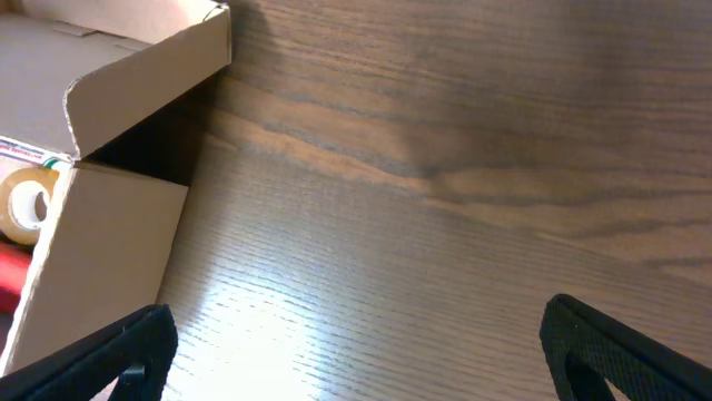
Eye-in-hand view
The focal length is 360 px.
true distance the spot at pixel (141, 273) to the spot at pixel (579, 261)	0.285 m.
greater camera distance (the spot at pixel (48, 335), the spot at pixel (579, 261))	The spot at pixel (579, 261).
estimated depth of the spot at pixel (141, 273)	0.237 m.
depth at the spot at pixel (565, 148)	0.235 m.
